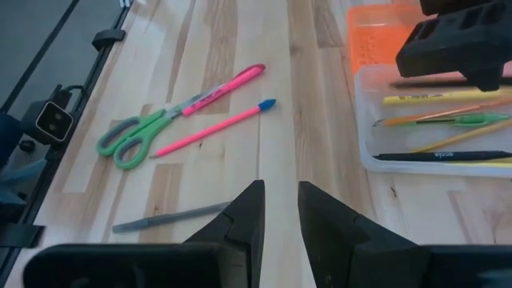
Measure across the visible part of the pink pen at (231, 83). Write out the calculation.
Real span ~ 13.8 cm
Opposite edges: (182, 112), (264, 65)
Apparent span = sqrt((264 - 182)**2 + (112 - 65)**2) = 95 px
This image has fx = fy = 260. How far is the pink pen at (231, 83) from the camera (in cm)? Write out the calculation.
Distance = focal length * real span / apparent span = 260 * 13.8 / 95 = 37.8 cm
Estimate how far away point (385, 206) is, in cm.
27.1
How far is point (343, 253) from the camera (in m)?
0.064
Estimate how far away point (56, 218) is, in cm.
31.4
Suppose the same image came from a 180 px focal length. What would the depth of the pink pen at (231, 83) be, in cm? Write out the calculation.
Distance = focal length * real span / apparent span = 180 * 13.8 / 95 = 26.1 cm
